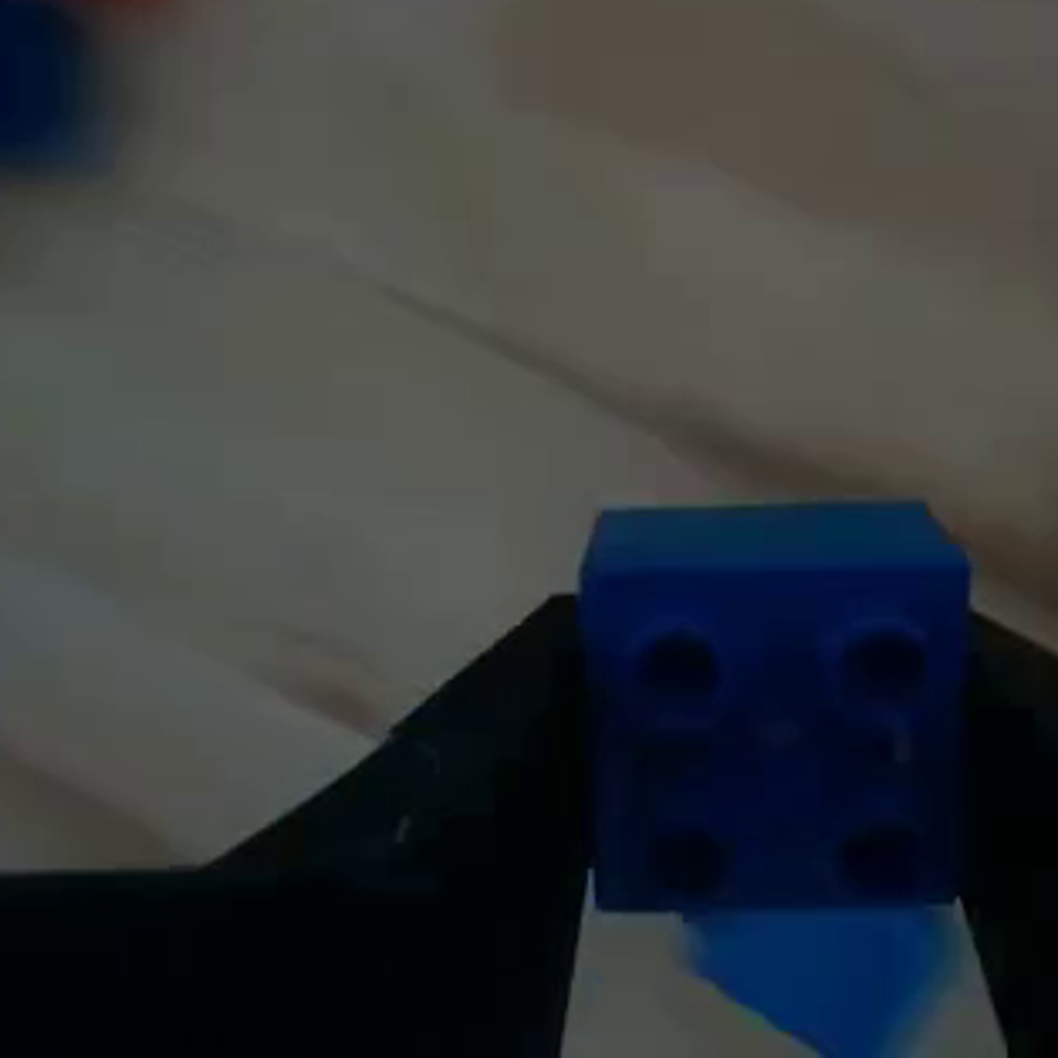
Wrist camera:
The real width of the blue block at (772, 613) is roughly 30 millimetres.
